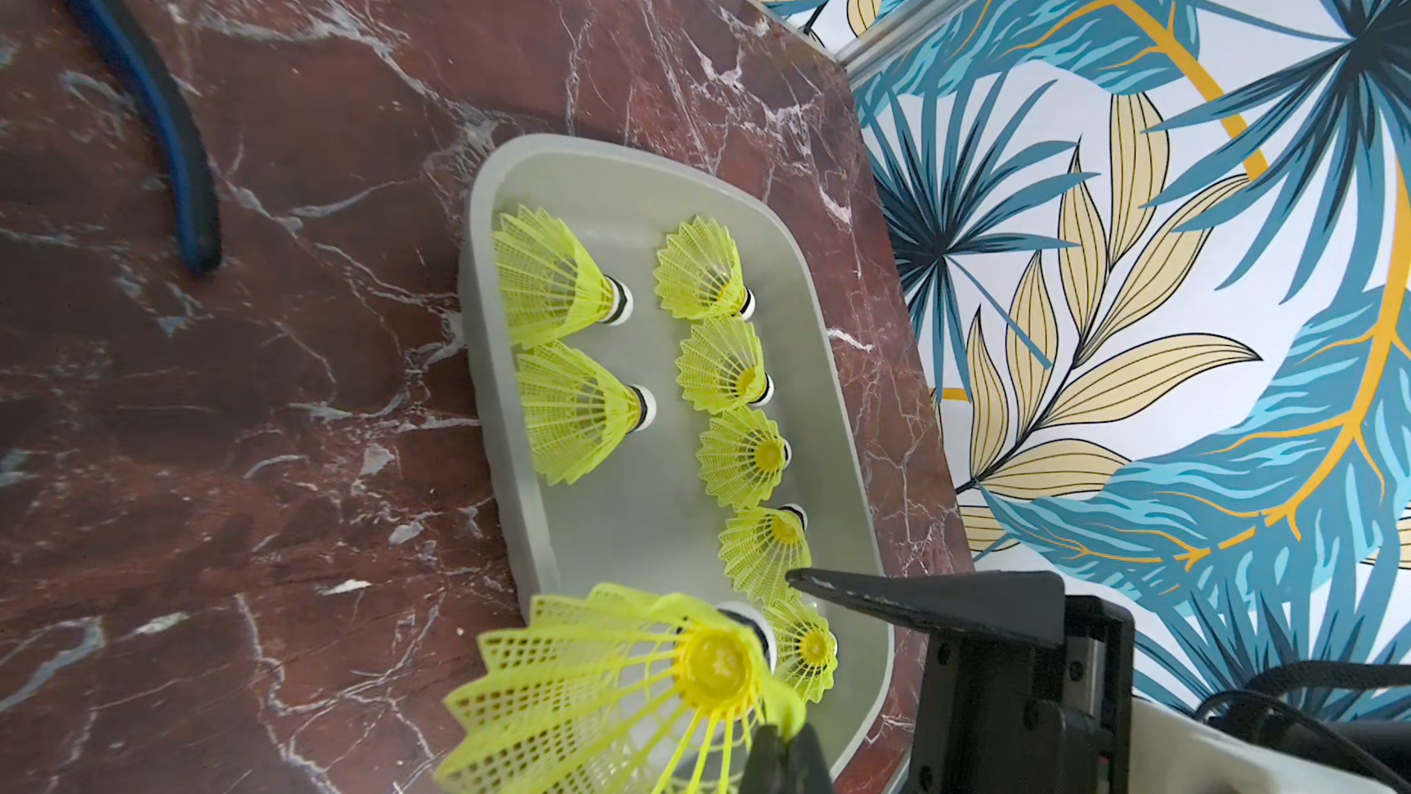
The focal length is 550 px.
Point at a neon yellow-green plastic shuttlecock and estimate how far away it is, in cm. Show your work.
Pixel: (584, 407)
Opposite edges: (527, 349), (610, 452)
Span in the image = √((610 − 527)² + (452 − 349)²) = 132 px
Physical span ≈ 6.3 cm
Distance = focal length × physical span ÷ span in the image = 550 × 6.3 ÷ 132 = 26.2 cm
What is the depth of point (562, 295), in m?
0.266
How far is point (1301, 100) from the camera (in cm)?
52.4
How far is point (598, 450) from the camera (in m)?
0.267
